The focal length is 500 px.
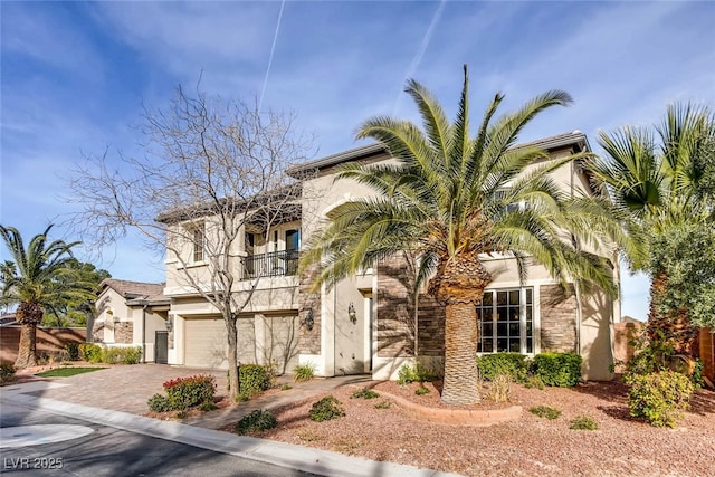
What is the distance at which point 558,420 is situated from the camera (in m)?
10.2

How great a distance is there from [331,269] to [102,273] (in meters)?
41.7

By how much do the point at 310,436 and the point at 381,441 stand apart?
1.47 m

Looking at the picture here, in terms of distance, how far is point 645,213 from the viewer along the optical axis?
37.9ft

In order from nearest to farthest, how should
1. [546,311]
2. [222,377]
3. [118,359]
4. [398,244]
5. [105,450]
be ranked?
[105,450]
[398,244]
[546,311]
[222,377]
[118,359]

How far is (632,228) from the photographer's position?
35.3ft

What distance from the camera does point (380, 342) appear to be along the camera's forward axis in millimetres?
16578

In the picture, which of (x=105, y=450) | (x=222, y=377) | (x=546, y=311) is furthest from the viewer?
(x=222, y=377)

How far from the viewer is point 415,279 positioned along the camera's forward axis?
16.6 m

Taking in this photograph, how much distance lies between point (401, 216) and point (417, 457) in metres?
5.32

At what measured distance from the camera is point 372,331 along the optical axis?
17828mm

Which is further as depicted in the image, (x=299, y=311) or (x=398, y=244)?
(x=299, y=311)

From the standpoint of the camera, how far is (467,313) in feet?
35.9

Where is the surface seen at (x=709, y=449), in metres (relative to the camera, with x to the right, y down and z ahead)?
(5.71, 3.42, 8.10)

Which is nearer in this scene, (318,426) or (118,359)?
(318,426)

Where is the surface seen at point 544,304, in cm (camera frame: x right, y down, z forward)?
(548, 193, 1466)

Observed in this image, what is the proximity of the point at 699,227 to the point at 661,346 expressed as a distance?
8.97 feet

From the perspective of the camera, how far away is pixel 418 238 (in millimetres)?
11992

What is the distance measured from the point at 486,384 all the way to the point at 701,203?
21.5 ft

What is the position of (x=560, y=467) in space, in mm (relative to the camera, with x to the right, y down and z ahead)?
(3030, 3422, 7477)

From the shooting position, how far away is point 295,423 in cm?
1070

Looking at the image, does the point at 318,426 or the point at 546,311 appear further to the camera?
the point at 546,311

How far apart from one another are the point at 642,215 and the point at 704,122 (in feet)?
7.55
